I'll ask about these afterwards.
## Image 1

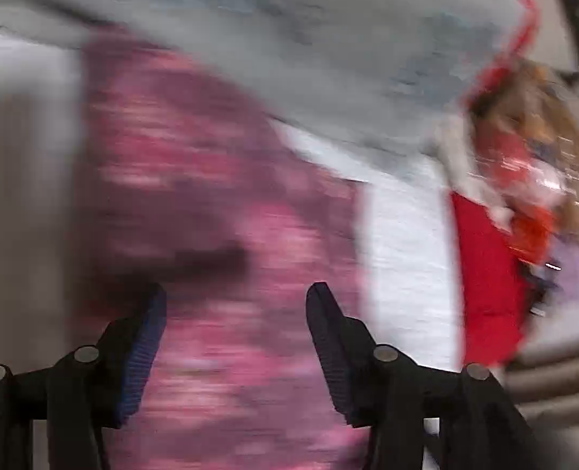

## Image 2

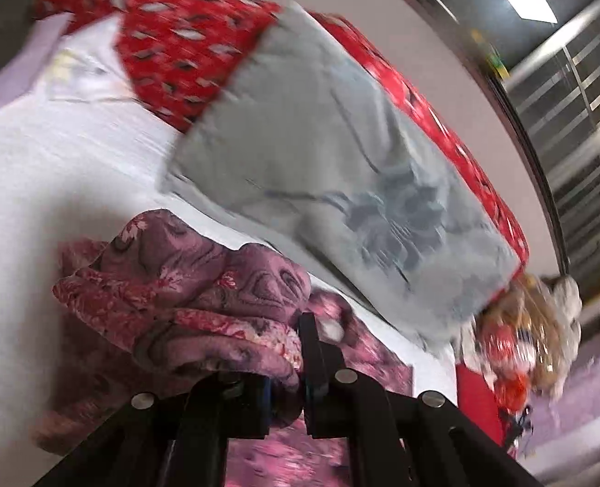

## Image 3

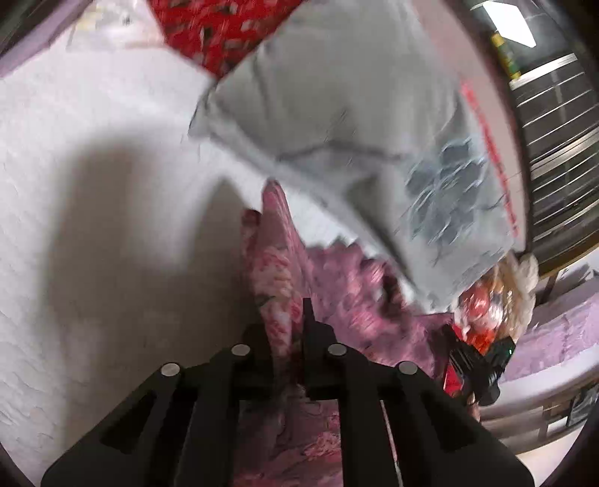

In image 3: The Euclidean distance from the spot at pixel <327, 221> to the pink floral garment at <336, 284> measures 9 centimetres.
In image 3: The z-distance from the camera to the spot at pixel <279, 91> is 17 centimetres.
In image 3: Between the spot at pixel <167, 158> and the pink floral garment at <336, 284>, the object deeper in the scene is the pink floral garment at <336, 284>.
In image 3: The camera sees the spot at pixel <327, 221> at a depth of 28 centimetres.
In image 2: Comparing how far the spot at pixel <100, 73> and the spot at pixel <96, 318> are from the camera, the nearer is the spot at pixel <96, 318>.
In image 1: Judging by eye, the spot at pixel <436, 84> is 28 centimetres from the camera.
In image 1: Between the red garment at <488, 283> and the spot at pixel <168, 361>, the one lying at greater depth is the red garment at <488, 283>.
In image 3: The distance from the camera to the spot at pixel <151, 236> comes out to 14 centimetres.
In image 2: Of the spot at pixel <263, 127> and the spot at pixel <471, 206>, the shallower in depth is the spot at pixel <263, 127>.
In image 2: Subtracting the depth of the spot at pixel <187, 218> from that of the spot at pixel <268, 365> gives -24 centimetres.
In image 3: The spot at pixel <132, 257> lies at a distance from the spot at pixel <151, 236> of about 2 centimetres.
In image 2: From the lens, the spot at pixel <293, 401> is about 8 centimetres away.
